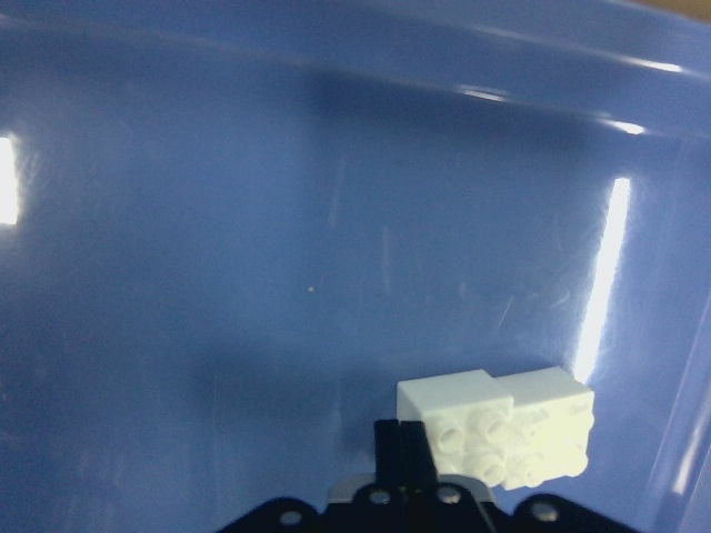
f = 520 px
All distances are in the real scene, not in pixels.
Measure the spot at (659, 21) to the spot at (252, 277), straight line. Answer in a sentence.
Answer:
Measured in 3D, the distance from the spot at (659, 21) to the spot at (252, 277) is 4.8 inches.
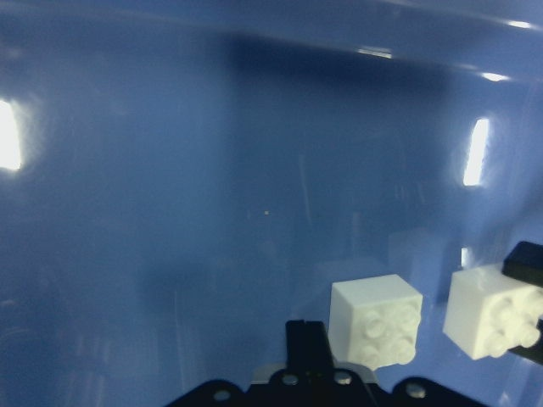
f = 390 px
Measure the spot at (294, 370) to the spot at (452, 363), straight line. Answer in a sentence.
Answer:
Measured in 3D, the distance from the spot at (294, 370) to the spot at (452, 363) is 5.1 inches.
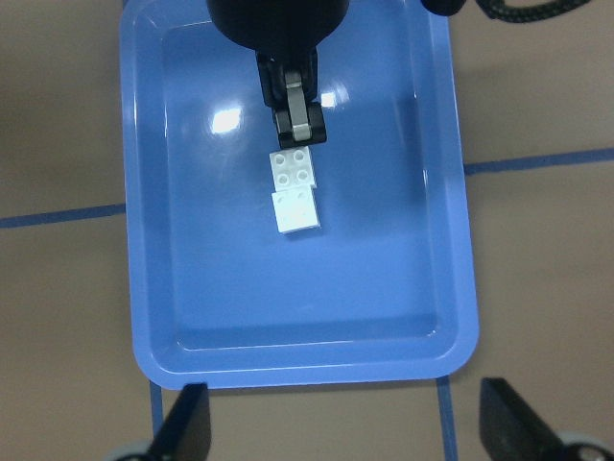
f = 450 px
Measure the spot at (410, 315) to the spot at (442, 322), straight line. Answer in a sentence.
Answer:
Measured in 3D, the distance from the spot at (410, 315) to the spot at (442, 322) is 1.0 inches.
